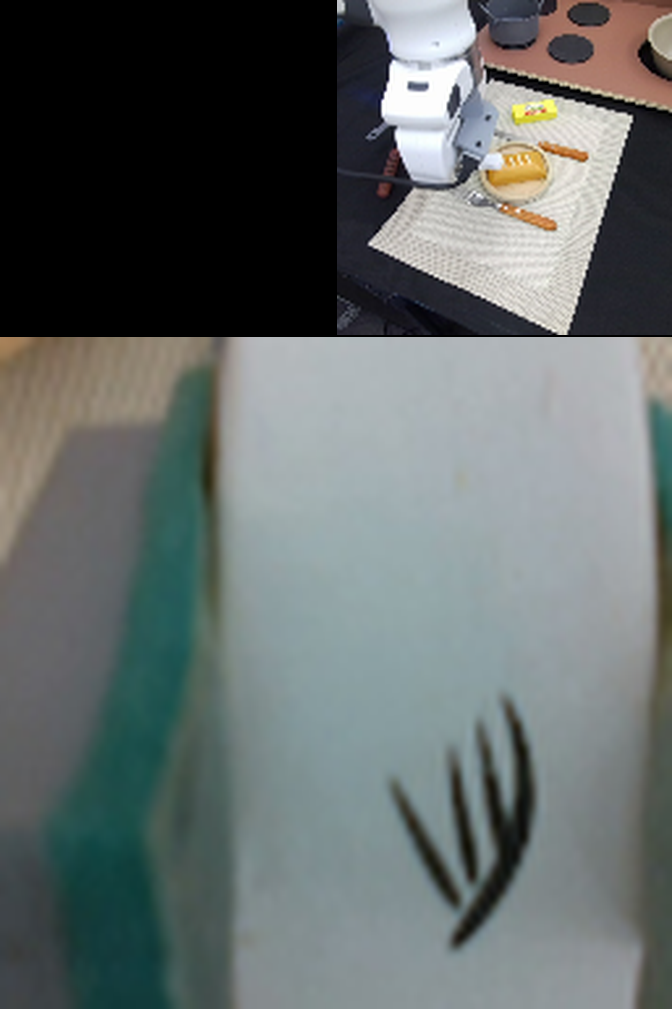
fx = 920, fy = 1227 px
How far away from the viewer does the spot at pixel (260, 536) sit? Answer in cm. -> 7.2
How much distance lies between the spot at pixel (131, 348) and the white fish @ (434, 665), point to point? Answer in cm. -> 11.3
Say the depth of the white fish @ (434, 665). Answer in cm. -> 7.3
